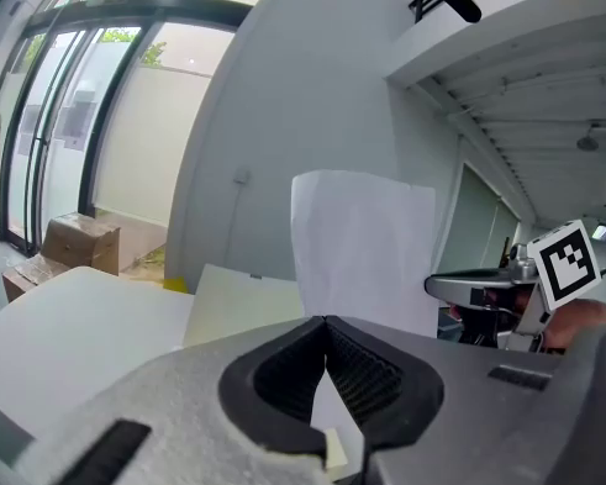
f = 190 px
What's the camera's distance to the surface at 157,265, in m?
Answer:
1.401
At which pixel can you see any sheet, and how far away, in m? It may not be in the frame, in which case answer 'can't see it'.
Answer:
362,243, 0.186 m
